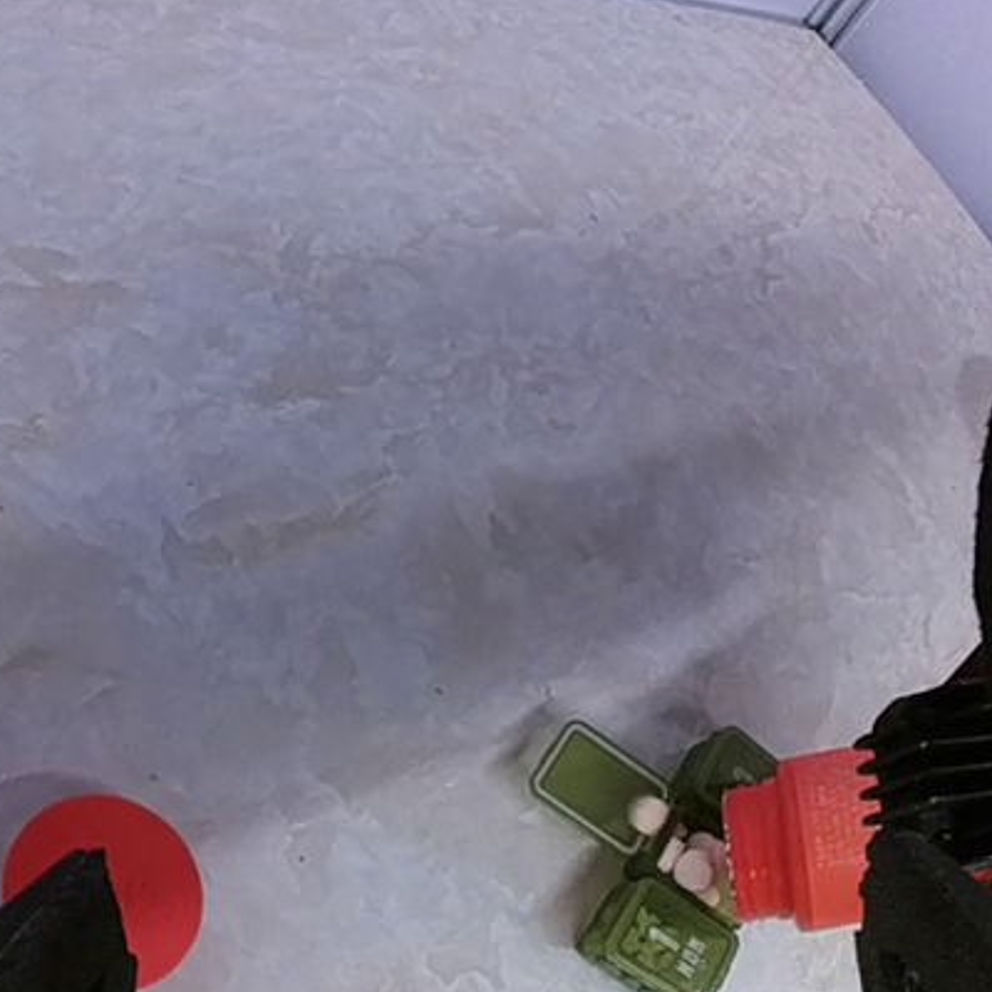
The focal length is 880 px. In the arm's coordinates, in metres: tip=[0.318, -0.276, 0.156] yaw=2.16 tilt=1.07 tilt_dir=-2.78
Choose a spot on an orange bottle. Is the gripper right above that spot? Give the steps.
Orange bottle: pixel (807, 839)
Where the gripper would land: (285, 932)
Gap right in the picture ≈ 0.120 m
Gap up in the picture ≈ 0.018 m
Picture right, in the arm's axes = (cos(yaw), sin(yaw)) = (cos(2.16), sin(2.16)) = (-0.556, 0.831)
Picture up, in the arm's axes = (-sin(yaw), cos(yaw)) = (-0.831, -0.556)
Move = gap right * picture right + gap up * picture up = 0.120 * (-0.556, 0.831) + 0.018 * (-0.831, -0.556) = (-0.082, 0.090) m
Target = tip + move = (0.318, -0.276) + (-0.082, 0.090) = (0.236, -0.186) m
Distance to move = sqrt((-0.082)^2 + 0.090^2) = 0.122 m
Lined up (within 0.02 m)? 0.122 >= 0.02, so no
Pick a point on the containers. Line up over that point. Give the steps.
Containers: pixel (658, 943)
Where the gripper would land: (285, 932)
Gap right in the picture ≈ 0.102 m
Gap up in the picture ≈ -0.004 m
Picture right, in the arm's axes = (cos(yaw), sin(yaw)) = (cos(2.16), sin(2.16)) = (-0.556, 0.831)
Picture up, in the arm's axes = (-sin(yaw), cos(yaw)) = (-0.831, -0.556)
Move = gap right * picture right + gap up * picture up = 0.102 * (-0.556, 0.831) + (-0.004) * (-0.831, -0.556) = (-0.053, 0.087) m
Target = tip + move = (0.318, -0.276) + (-0.053, 0.087) = (0.265, -0.189) m
Distance to move = sqrt((-0.053)^2 + 0.087^2) = 0.102 m
Already lined up (within 0.02 m)? 0.102 >= 0.02, so no
